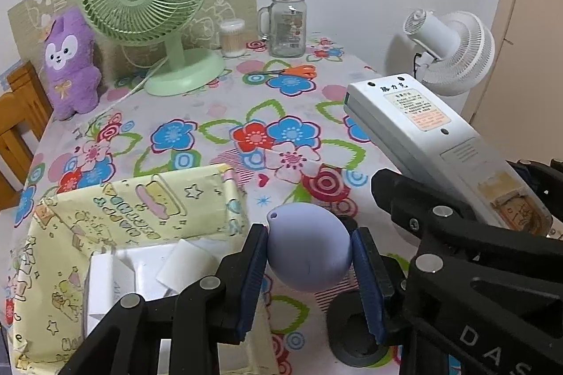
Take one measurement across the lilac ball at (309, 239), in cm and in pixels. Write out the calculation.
Physical size ~ 4.0 cm
Endpoints: (309, 203), (310, 292)
Size in the image = sqrt((310 - 309)**2 + (292 - 203)**2) = 89 px
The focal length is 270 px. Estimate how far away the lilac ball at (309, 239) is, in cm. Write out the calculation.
Distance = focal length * physical size / size in the image = 270 * 4.0 / 89 = 12.1 cm
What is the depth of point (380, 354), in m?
0.18
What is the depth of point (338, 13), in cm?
66.4
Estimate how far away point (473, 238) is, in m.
0.07
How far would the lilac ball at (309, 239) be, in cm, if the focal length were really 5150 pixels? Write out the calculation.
Distance = focal length * physical size / size in the image = 5150 * 4.0 / 89 = 231.5 cm
